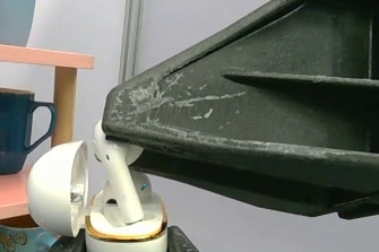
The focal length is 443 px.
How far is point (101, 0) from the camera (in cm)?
93.0
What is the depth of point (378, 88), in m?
0.11
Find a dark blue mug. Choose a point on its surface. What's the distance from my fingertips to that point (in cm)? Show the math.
Where the fingertips would meet: pixel (124, 237), depth ≈ 14.9 cm
Dark blue mug: pixel (4, 128), depth ≈ 57.1 cm
Forward = object depth - fingertip depth = 57.1 - 14.9 = 42.2 cm
Right of the fingertips ≈ -16.1 cm
Down from the fingertips ≈ -8.7 cm
Distance = √(forward² + right² + down²) = √(42.2² + (-16.1)² + (-8.7)²) = 46.0 cm
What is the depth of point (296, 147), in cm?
11.0
